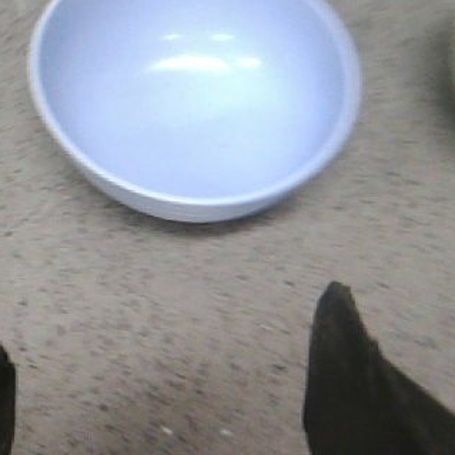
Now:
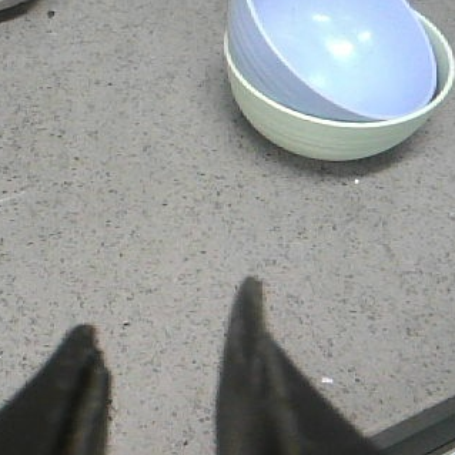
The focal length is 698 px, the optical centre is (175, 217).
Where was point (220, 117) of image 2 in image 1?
[425, 97]
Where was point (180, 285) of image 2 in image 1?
hidden
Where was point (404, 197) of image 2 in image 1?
out of view
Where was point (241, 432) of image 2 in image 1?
on the gripper
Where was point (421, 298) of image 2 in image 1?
out of view
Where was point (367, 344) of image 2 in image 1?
out of view
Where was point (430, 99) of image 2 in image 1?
out of view
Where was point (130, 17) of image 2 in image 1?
out of view
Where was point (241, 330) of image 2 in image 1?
on the gripper
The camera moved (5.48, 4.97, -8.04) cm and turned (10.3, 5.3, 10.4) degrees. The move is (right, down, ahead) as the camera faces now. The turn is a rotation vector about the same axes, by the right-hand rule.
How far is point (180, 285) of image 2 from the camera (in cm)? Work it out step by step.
Same point in image 1: hidden, so can't triangulate
Depth ≈ 36.8 cm
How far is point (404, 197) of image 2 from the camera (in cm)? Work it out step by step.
Same point in image 1: out of view, so can't triangulate
Depth ≈ 41.3 cm
